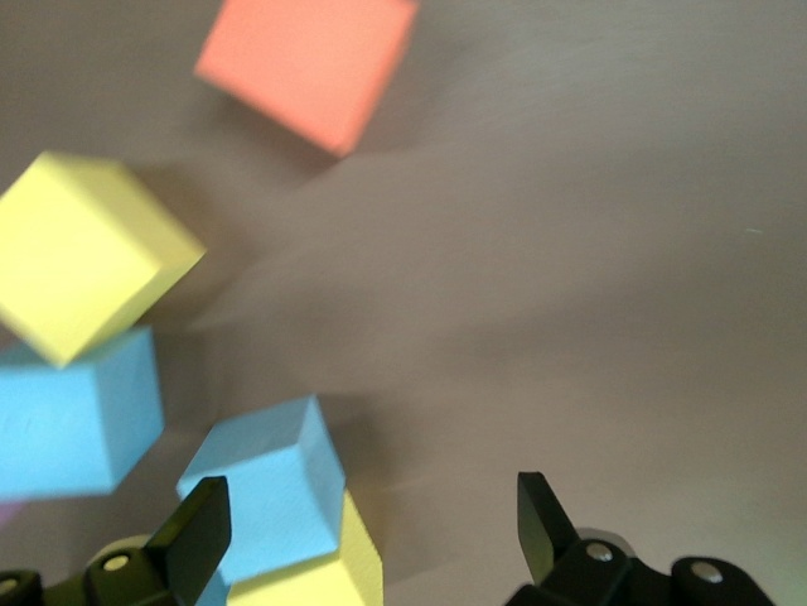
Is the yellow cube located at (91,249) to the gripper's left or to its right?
left
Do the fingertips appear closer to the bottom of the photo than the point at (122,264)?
yes
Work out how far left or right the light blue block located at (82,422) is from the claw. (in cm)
13 cm to the left
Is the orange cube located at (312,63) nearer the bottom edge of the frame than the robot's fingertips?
no
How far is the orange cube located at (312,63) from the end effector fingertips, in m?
around 0.16 m
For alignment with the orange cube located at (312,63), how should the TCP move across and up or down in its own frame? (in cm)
3 cm to the left and 15 cm up
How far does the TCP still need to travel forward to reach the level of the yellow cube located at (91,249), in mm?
around 41 mm
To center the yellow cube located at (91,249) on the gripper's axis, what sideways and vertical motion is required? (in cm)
12 cm to the left and 8 cm up
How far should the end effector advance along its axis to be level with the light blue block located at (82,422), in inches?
around 2 in
